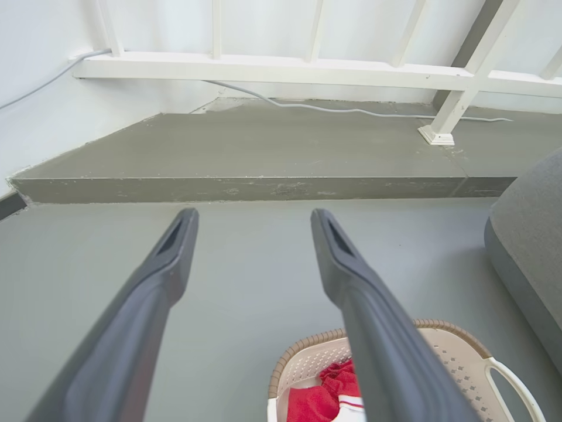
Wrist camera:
laundry basket position in the image - x=459, y=360
far object point x=339, y=272 vs point x=534, y=31 - Point x=534, y=31.
